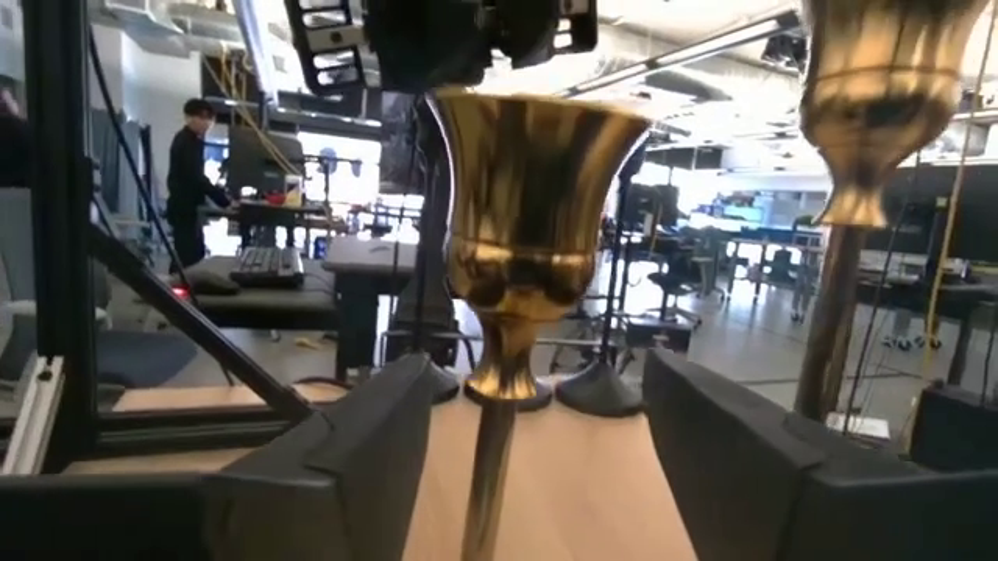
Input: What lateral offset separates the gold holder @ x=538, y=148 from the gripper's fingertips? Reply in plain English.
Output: 0.4 cm to the left, approximately.
